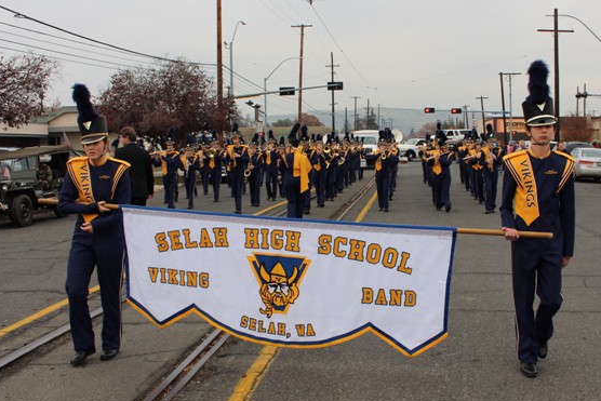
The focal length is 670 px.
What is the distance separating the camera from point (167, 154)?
19.1 metres

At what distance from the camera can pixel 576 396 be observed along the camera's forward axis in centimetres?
452

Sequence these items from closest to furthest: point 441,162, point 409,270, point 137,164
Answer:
point 409,270, point 137,164, point 441,162

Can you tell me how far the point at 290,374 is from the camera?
511 centimetres

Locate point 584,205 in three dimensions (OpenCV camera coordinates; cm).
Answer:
(783, 15, 1818)

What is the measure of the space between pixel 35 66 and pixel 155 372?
52.9 feet

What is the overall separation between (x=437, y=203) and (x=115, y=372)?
43.7ft

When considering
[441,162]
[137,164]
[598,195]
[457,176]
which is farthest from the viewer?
[457,176]

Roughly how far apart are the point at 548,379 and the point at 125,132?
24.8 feet

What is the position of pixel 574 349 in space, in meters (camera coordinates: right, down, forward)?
(2.31, 1.26, 5.54)

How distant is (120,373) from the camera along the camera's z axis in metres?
5.29

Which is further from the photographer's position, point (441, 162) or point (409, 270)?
point (441, 162)

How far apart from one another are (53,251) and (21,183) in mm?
5067

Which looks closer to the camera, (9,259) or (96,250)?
(96,250)

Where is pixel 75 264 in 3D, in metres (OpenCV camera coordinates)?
(-1.79, 0.51, 5.48)

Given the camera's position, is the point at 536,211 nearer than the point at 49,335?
Yes

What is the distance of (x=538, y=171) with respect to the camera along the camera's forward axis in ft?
16.4

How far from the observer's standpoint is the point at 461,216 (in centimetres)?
1576

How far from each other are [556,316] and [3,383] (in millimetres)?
4988

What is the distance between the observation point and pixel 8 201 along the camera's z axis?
51.4 feet

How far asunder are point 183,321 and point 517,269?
348 centimetres

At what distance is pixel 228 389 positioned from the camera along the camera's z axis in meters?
4.83

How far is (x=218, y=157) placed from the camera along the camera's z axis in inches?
860
